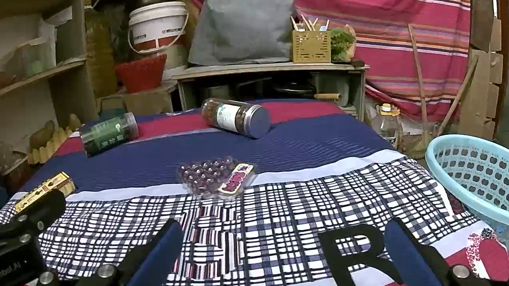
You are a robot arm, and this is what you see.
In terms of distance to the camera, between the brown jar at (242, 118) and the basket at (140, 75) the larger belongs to the basket.
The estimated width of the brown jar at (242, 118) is 5.4 cm.
